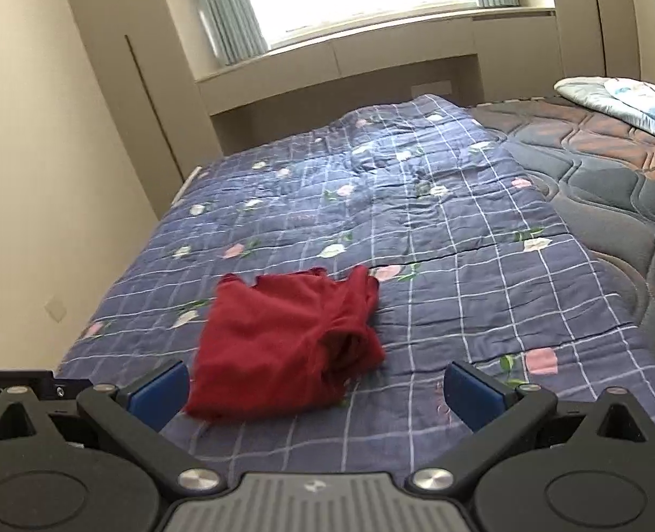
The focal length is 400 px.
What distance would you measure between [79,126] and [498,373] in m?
2.005

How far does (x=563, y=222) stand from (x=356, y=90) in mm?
1787

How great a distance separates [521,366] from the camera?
39.9 centimetres

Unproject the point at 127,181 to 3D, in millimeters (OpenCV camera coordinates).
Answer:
(-1096, -466, 1968)

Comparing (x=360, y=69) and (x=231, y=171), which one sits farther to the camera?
(x=360, y=69)

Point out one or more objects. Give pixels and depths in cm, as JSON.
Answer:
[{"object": "brown-grey quilted mattress", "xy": [636, 153], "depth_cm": 77.3}, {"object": "blue checked floral quilt", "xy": [448, 239], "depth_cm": 63.6}]

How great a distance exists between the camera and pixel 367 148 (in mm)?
1083

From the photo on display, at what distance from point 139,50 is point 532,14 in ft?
6.355

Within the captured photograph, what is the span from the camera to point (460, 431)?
0.361m

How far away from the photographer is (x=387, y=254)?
64.9 cm

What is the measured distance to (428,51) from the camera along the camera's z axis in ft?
5.294

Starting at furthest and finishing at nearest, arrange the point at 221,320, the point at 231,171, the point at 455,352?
the point at 231,171 → the point at 221,320 → the point at 455,352

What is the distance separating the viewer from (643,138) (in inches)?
32.78

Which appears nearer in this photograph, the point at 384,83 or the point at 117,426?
the point at 117,426

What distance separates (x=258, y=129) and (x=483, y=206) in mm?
1876

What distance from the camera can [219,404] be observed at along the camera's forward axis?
0.437 m

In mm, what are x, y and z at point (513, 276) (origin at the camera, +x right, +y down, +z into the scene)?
(261, 15, 519)

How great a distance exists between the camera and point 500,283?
519 mm
